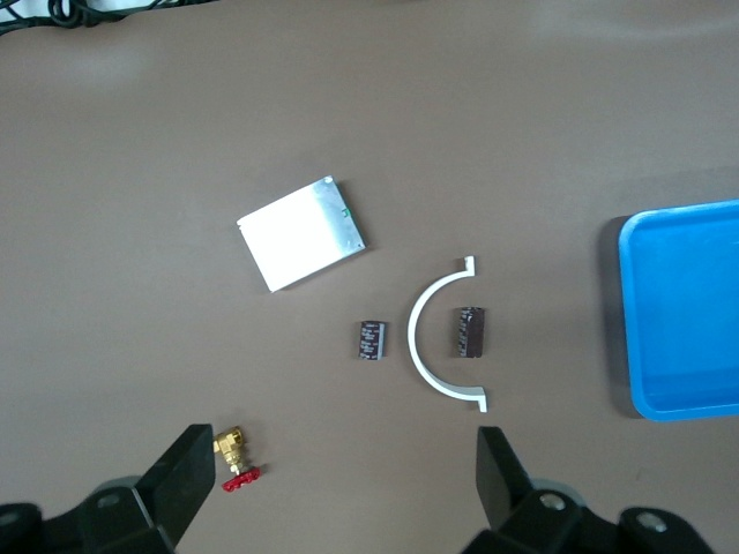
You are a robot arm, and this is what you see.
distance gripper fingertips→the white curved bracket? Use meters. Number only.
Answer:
0.437
